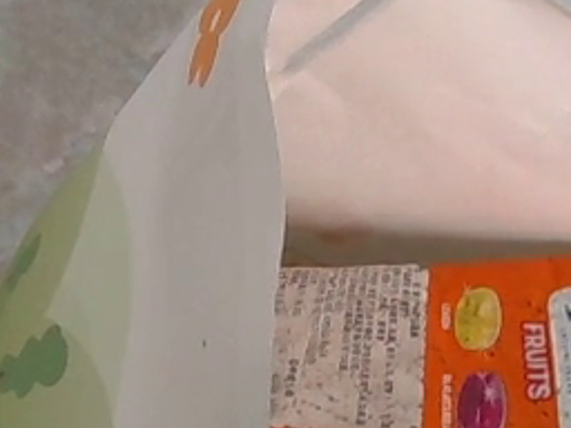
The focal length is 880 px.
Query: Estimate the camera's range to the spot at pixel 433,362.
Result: Around 20.7 cm.
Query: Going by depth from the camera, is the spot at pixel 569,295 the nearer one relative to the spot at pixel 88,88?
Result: Yep.
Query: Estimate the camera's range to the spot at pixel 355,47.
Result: Around 18.2 cm.
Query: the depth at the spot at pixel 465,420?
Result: Around 19.7 cm.
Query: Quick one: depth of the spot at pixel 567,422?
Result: Around 19.4 cm.
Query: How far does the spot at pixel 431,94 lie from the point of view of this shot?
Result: Around 19.2 cm.
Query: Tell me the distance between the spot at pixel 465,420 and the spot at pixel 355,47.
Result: Around 8.6 cm.
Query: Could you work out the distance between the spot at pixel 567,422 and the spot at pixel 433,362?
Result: Around 3.2 cm.
